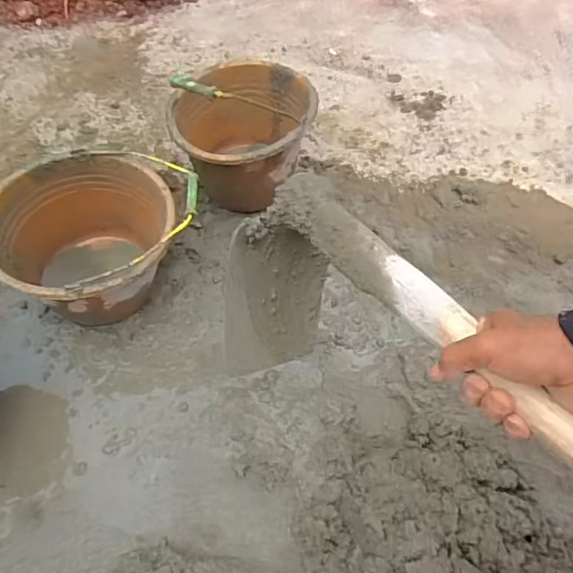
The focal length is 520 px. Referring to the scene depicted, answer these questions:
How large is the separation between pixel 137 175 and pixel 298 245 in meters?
0.34

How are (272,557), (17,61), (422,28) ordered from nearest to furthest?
(272,557), (17,61), (422,28)

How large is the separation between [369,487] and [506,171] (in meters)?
0.76

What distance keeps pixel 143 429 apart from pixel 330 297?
374 millimetres

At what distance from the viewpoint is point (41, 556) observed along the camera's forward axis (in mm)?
704

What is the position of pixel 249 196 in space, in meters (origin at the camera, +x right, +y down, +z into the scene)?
(-0.070, -0.171, 0.987)

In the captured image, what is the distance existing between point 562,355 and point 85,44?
1357 millimetres

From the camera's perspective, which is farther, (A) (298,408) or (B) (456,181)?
(B) (456,181)

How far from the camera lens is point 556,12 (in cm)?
143.7

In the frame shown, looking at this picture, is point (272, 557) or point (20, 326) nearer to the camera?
point (272, 557)

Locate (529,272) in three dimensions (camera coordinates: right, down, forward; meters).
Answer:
(0.449, -0.026, 0.980)

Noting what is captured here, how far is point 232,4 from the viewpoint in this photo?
1.42 meters

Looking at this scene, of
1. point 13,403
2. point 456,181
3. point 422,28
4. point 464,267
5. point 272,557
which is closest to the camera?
point 272,557

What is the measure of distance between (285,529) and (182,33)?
3.974ft

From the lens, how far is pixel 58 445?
769 millimetres

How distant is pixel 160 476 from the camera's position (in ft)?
2.47

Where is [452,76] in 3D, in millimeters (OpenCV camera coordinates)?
(411, -521, 1288)

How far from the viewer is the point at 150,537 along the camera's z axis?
714 millimetres

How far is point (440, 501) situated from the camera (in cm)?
67.7

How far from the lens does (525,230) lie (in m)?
1.03

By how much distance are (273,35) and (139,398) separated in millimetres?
1018

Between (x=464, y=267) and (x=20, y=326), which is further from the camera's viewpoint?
(x=464, y=267)

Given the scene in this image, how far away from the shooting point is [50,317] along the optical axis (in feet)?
2.82
